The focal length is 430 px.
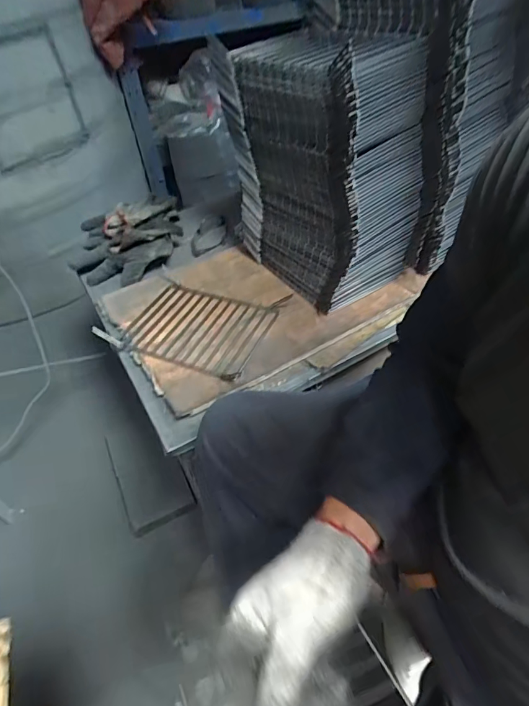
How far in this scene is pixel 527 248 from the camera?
0.28m

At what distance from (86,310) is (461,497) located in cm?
150.8

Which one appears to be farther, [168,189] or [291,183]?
[168,189]

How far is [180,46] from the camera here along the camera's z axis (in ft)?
6.65

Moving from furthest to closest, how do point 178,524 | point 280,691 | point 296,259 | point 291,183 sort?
point 178,524, point 296,259, point 291,183, point 280,691

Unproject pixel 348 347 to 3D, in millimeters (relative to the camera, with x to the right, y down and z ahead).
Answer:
(148, -10, 760)

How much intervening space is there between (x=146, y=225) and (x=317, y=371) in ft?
1.62

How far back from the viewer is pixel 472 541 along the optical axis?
35.3 cm

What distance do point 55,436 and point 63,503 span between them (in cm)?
19.6

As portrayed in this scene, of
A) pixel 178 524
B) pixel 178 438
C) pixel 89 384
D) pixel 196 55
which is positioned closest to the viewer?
pixel 178 438

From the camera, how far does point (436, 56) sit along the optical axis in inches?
26.10

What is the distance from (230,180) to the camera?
1.82m

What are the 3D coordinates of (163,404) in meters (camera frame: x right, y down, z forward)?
(-0.161, 0.082, 0.688)

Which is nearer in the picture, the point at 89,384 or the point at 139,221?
the point at 139,221

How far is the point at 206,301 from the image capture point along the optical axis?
0.85 metres

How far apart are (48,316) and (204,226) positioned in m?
0.81

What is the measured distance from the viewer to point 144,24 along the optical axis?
164.9 cm

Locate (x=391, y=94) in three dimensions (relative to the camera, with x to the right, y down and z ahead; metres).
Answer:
(0.185, -0.378, 0.630)

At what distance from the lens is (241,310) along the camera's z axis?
32.88 inches

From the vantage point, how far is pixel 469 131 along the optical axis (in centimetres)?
73.6

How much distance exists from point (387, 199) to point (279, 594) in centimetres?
63.3

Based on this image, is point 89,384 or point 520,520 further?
point 89,384

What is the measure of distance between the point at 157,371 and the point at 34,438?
76.5 centimetres
